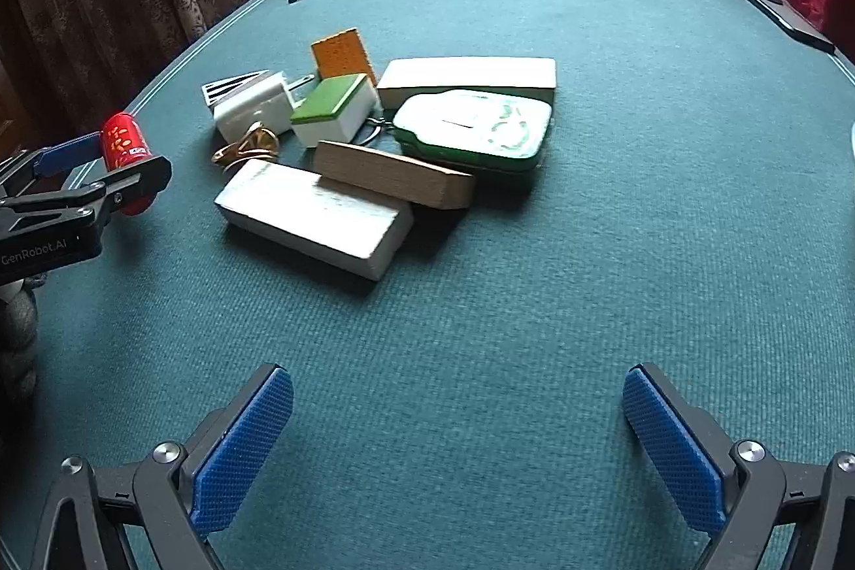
Q: To land on the green cloth at <455, 477>, should the plain wooden block at <397, 176> move up or down on screen?
A: down
Q: is the plain wooden block at <397, 176> more than 1.5 inches across
A: nope
